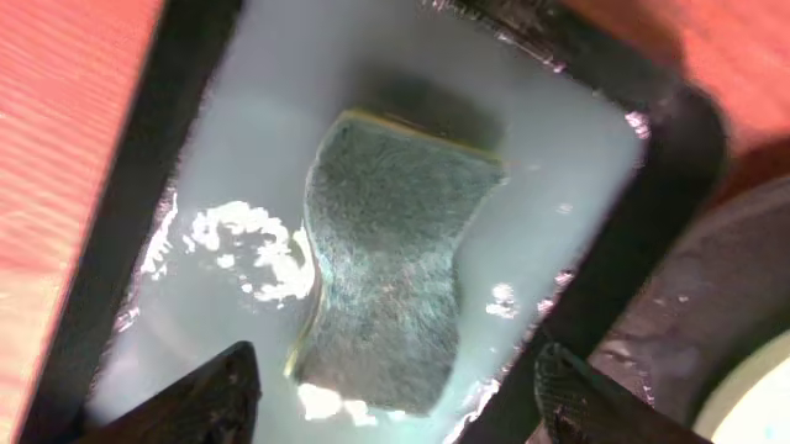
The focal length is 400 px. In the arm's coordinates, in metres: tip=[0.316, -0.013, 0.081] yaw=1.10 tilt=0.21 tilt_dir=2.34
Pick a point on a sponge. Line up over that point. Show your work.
Sponge: pixel (399, 184)
Where the gripper would land: (384, 268)
Gap right in the image ≈ 0.006 m
Gap up in the image ≈ 0.033 m
Image right, in the arm's axes = (cos(yaw), sin(yaw)) = (cos(1.10), sin(1.10)) = (0.454, 0.891)
Image up, in the arm's axes = (-sin(yaw), cos(yaw)) = (-0.891, 0.454)
Move = gap right × image right + gap up × image up = 0.006 × (0.454, 0.891) + 0.033 × (-0.891, 0.454) = (-0.027, 0.020) m
New position = tip + move = (0.316, -0.013) + (-0.027, 0.020) = (0.289, 0.007) m
Distance to move = √((-0.027)² + 0.020²) = 0.034 m
Lined up before moving (within 0.02 m)? 0.034 ≥ 0.02, so no
